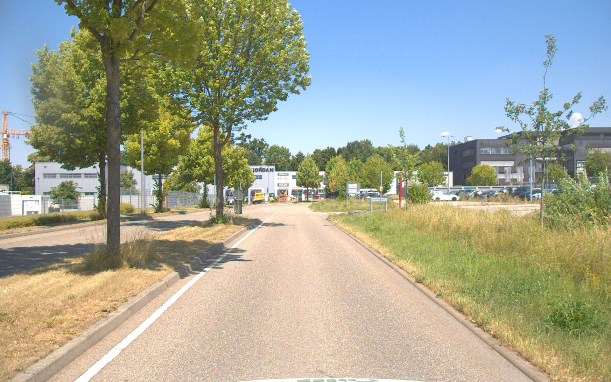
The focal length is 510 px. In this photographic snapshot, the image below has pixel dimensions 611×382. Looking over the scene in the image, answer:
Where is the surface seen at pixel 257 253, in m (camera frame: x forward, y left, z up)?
(12.85, 1.33, -1.57)

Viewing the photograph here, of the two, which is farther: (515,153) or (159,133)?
(159,133)

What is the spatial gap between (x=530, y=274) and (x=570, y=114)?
5.89 m

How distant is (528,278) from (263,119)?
1528 centimetres

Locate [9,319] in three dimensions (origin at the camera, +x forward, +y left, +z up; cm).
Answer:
(557, 326, -136)

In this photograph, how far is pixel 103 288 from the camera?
23.7 feet

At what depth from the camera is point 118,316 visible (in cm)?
582

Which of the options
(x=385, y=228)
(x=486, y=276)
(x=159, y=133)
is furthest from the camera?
(x=159, y=133)

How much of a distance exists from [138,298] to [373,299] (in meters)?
3.24

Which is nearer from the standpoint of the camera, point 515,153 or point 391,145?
point 515,153

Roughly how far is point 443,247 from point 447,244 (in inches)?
16.1

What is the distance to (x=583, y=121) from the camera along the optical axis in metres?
12.3

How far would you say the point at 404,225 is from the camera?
64.0 feet

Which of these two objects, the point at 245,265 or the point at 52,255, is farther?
the point at 52,255

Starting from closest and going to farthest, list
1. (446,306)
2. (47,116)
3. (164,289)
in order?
(446,306) → (164,289) → (47,116)

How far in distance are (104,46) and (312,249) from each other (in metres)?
7.34

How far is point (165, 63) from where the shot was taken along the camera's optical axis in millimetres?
9929

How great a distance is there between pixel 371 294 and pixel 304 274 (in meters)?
2.01

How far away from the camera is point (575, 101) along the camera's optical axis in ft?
39.7

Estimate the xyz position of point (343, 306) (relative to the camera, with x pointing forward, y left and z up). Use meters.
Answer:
(6.95, -0.45, -1.52)

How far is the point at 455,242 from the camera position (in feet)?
40.0

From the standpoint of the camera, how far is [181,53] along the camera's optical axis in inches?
385

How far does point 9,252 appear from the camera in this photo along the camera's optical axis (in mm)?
12324
